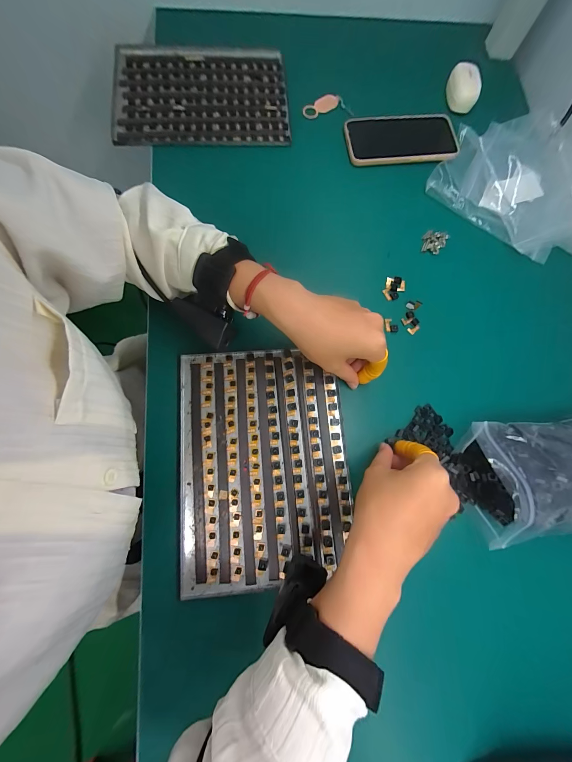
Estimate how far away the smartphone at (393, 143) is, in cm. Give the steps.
Opposite edges: (345, 143), (456, 137)
True span parallel to the image plane ~ 16.4 cm
Span in the image = sqrt((456 - 345)**2 + (143 - 137)**2) = 111 px
Focal length ~ 280 px
Distance from the camera = focal length * true span / span in the image = 280 * 16.4 / 111 = 41.4 cm
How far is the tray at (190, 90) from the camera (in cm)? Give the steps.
Opposite edges: (111, 95), (287, 95)
True span parallel to the image plane ~ 25.8 cm
Span in the image = 287 - 111 = 176 px
Distance from the camera = focal length * true span / span in the image = 280 * 25.8 / 176 = 41.0 cm
